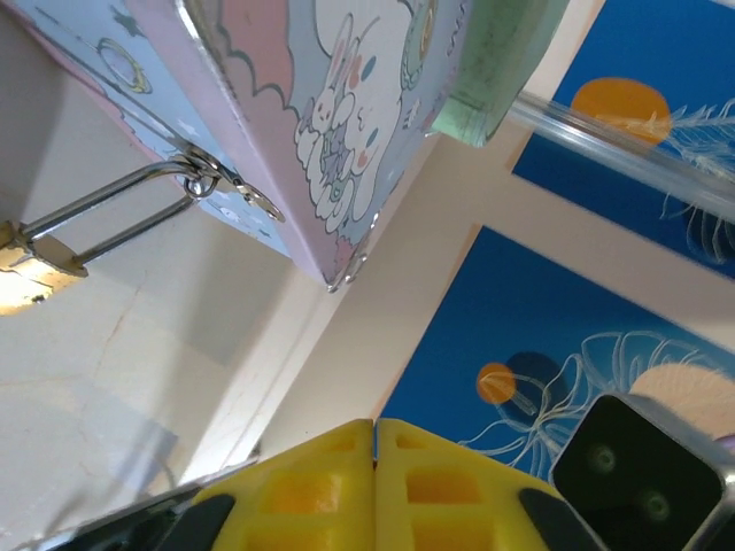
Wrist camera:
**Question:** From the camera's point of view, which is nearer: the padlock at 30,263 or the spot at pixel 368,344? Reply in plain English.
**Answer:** The padlock at 30,263 is nearer.

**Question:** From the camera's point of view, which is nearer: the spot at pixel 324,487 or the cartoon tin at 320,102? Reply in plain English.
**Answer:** The spot at pixel 324,487 is nearer.

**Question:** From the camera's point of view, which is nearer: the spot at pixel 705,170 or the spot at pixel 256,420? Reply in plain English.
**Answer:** The spot at pixel 256,420 is nearer.

